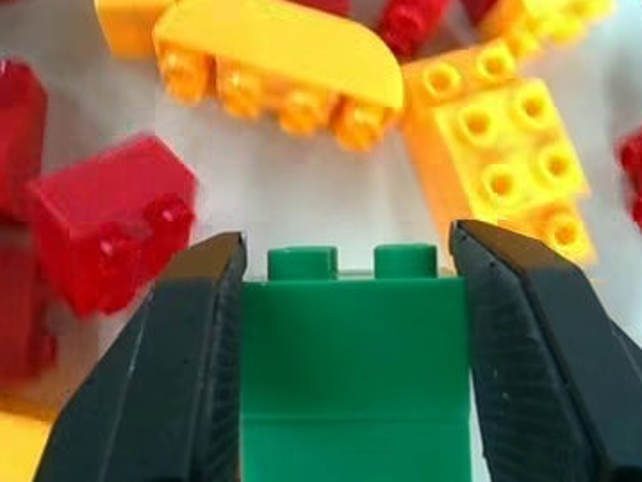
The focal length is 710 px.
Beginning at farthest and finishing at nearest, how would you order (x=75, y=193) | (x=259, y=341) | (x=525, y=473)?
(x=75, y=193)
(x=259, y=341)
(x=525, y=473)

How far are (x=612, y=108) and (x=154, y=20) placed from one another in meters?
0.129

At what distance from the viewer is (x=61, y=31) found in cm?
18.2

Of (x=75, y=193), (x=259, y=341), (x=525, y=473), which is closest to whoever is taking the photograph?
(x=525, y=473)

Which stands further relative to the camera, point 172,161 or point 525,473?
point 172,161

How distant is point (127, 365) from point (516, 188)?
4.53 inches

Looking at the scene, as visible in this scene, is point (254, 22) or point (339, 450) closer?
point (339, 450)

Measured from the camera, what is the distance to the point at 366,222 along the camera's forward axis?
0.601ft

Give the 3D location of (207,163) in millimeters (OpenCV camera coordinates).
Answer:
(-29, -20, 180)

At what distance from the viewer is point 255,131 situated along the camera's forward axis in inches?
7.21

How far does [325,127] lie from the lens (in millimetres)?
185

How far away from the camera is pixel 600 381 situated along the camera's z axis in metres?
0.065

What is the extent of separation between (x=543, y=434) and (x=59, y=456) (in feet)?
0.146

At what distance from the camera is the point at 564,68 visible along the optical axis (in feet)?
0.655

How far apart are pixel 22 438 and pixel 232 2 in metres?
0.103

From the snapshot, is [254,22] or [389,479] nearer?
[389,479]

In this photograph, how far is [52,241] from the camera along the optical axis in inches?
5.64

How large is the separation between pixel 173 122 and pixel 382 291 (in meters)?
0.103

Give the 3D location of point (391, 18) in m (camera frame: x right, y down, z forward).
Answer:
(0.018, -0.057, 0.178)

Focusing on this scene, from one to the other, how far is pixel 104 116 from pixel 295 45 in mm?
55

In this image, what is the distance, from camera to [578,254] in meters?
0.170

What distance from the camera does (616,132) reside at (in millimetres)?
198

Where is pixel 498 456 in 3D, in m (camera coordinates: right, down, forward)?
(0.021, 0.025, 0.085)
